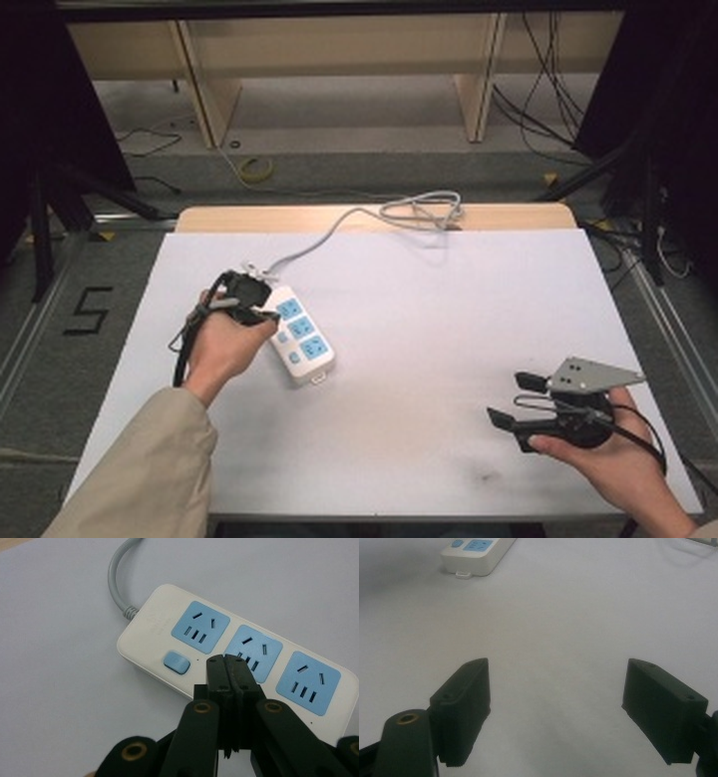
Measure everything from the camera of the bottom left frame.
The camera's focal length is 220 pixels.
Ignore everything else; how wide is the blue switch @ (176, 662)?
My estimate is 1.3 cm.

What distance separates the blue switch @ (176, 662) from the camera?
Depth: 15.2 cm.

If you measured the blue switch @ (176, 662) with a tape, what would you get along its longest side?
Roughly 1.8 cm.

